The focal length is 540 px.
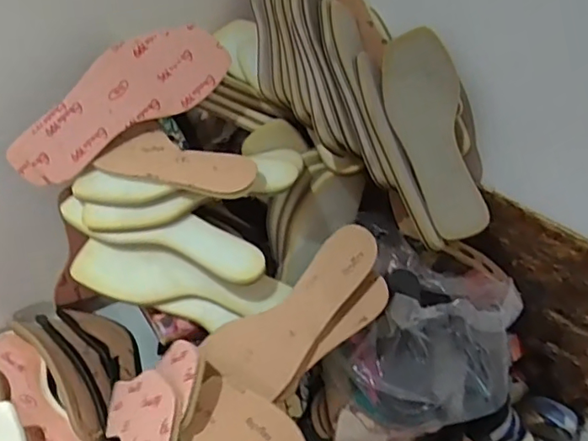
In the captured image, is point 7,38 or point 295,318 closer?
point 295,318

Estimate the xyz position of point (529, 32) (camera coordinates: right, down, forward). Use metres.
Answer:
(0.250, -0.200, 0.576)

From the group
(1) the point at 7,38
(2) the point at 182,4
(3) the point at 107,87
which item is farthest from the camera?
(2) the point at 182,4

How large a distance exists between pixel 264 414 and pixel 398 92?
1.187 ft

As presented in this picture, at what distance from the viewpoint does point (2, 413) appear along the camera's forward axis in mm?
591

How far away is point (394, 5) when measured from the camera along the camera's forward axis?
755mm

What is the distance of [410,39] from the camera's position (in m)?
0.602

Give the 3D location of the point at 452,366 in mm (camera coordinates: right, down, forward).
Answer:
(173, 159, 592)

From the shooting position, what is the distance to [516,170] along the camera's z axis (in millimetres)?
674

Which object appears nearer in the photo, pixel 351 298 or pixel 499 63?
pixel 351 298

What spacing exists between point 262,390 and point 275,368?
0.024 metres

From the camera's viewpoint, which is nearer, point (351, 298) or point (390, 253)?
point (351, 298)

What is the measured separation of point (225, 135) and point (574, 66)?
1.352 ft

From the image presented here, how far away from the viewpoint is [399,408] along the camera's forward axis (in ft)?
1.825

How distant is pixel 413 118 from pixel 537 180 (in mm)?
179

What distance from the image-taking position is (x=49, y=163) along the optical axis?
0.591 metres

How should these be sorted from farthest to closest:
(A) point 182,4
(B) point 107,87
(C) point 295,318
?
(A) point 182,4 > (B) point 107,87 > (C) point 295,318

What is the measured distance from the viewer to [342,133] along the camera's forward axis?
57.1cm

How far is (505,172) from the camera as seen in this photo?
2.294 ft

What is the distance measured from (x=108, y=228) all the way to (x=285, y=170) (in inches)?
7.85

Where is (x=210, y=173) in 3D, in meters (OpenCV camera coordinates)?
(-0.088, -0.049, 0.568)

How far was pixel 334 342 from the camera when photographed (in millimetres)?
523

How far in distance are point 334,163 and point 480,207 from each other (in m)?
0.163
